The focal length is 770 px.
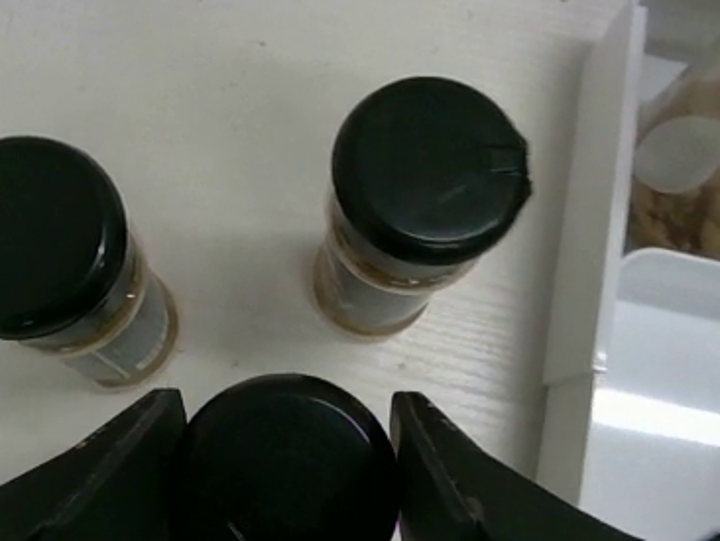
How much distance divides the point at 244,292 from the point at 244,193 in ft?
0.112

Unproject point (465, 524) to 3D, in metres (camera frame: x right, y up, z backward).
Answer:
(0.011, -0.027, -0.082)

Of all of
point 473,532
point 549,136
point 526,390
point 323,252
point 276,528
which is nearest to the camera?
point 473,532

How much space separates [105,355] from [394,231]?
83 millimetres

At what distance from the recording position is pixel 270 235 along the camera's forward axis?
259mm

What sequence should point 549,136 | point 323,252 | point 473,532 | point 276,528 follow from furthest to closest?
point 549,136 → point 323,252 → point 276,528 → point 473,532

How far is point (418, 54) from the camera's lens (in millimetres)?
283

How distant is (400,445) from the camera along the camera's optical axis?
5.40 inches

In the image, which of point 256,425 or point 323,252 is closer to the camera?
point 256,425

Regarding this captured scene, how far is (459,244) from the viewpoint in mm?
156

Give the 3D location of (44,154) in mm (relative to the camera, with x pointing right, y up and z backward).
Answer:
(-63, 23, -149)

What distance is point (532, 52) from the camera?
28.8 centimetres

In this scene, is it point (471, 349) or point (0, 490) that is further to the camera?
point (471, 349)

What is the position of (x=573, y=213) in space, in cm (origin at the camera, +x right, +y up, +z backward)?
(7.1, 1.9, -26.2)

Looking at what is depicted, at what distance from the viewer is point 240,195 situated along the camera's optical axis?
0.261 m

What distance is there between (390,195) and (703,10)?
170 mm

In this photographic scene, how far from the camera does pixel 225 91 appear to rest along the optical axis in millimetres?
271

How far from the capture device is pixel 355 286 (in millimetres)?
197

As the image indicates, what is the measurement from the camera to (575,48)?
0.954 feet

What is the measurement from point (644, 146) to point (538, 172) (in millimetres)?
35

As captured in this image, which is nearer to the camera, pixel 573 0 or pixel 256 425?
pixel 256 425

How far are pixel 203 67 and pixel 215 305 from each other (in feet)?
0.282
